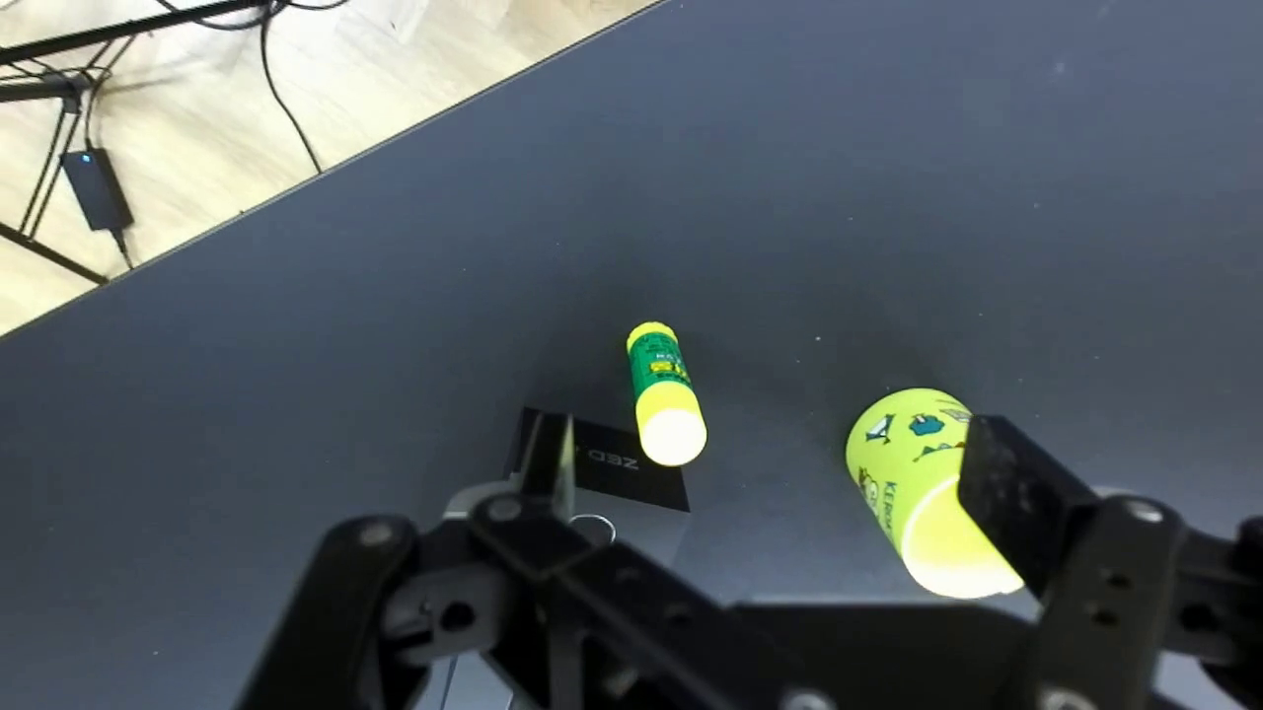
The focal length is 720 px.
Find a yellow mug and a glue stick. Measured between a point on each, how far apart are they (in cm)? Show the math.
Yellow mug: pixel (905, 442), depth ≈ 42.0 cm
Glue stick: pixel (668, 410), depth ≈ 32.8 cm
Gap in the image plane ≈ 14.4 cm
Depth gap = 42.0 - 32.8 = 9.2 cm
Distance = sqrt(gap in the image plane^2 + depth gap^2) = sqrt(14.4^2 + 9.2^2) = 17.1 cm
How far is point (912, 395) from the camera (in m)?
0.454
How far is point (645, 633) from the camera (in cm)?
8.2
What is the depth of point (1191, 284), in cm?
44.8
